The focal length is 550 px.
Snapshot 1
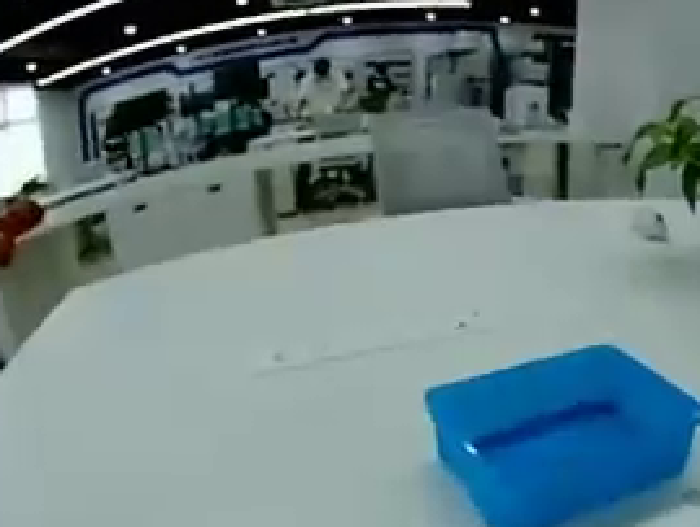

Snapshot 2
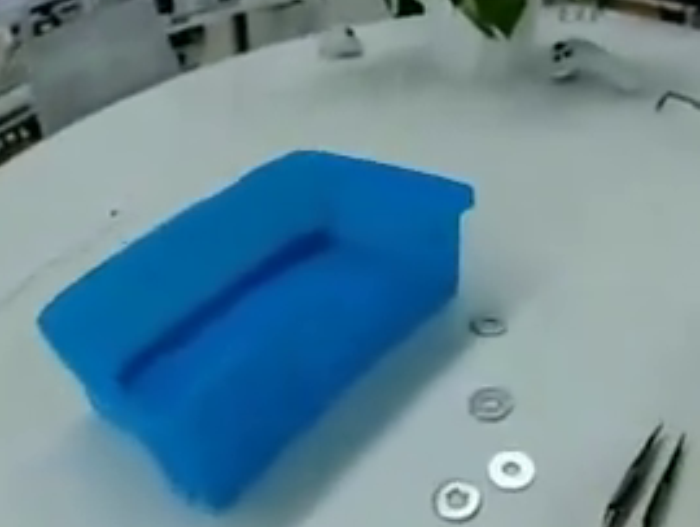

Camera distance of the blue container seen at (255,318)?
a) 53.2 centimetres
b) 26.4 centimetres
b) 26.4 centimetres
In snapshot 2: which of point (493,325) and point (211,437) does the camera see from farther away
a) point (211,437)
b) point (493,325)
b) point (493,325)
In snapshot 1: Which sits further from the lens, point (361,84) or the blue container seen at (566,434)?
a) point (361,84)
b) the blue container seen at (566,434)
a) point (361,84)
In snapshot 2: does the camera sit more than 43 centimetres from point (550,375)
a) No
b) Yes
a) No
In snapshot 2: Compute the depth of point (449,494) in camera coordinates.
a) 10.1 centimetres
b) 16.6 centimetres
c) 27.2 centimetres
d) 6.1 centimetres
b) 16.6 centimetres
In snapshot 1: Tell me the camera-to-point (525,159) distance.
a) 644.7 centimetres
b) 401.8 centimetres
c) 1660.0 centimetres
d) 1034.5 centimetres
b) 401.8 centimetres
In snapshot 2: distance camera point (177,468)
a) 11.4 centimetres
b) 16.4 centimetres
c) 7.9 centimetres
b) 16.4 centimetres
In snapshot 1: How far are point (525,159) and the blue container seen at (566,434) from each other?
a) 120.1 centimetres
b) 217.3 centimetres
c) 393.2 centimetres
c) 393.2 centimetres
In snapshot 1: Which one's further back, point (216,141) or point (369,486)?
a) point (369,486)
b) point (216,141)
b) point (216,141)
